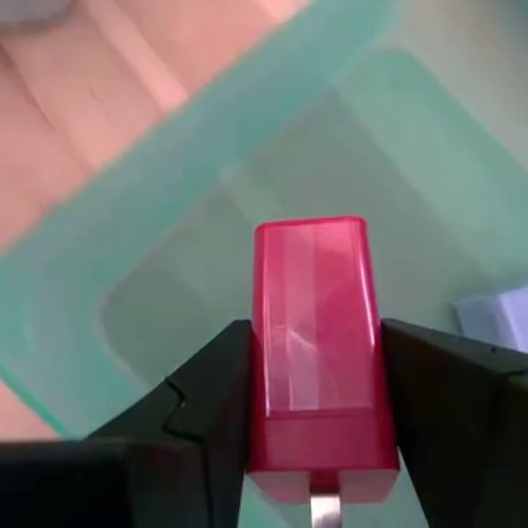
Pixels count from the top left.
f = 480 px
- How wide should I open the fingers to get around the red block at pixel <323, 442>?
A. 0.9 inches
B. 0.4 inches
- A.
- Quick question, how long is the red block at pixel <323, 442>?
A. 1.2 inches
B. 2.2 inches
- B.
- distance from camera to the red block at pixel <323, 442>?
A. 5.2 inches
B. 3.3 inches
- B.
